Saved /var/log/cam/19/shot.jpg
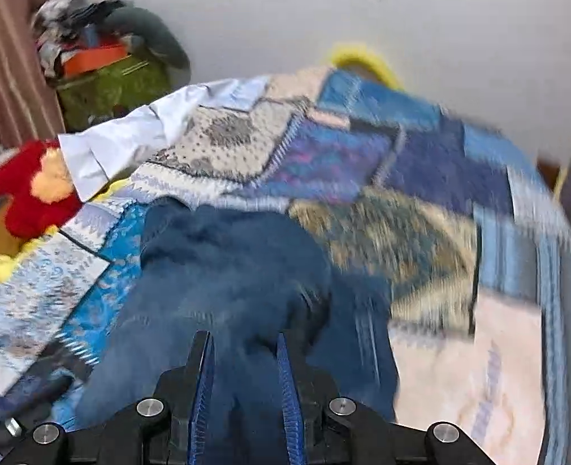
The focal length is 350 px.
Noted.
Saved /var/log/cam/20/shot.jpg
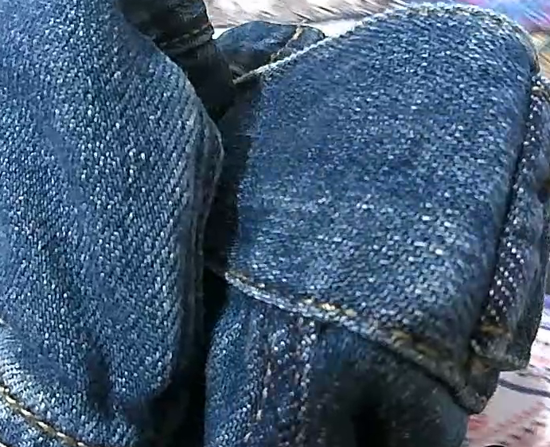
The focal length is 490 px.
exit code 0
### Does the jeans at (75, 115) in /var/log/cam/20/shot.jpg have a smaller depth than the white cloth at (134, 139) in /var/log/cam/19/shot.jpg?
Yes.

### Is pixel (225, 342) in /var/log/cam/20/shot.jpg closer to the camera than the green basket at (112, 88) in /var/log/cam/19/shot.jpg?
Yes.

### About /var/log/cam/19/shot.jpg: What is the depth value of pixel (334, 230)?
38.8 cm.

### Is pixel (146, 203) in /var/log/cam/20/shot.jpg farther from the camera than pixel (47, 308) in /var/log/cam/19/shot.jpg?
No.

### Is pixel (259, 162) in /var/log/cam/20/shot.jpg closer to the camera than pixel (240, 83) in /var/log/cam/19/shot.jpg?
Yes.

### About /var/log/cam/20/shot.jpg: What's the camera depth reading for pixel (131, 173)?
6.0 cm.

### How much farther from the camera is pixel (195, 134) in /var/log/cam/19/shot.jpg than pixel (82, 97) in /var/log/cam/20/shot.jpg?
61.2 cm.

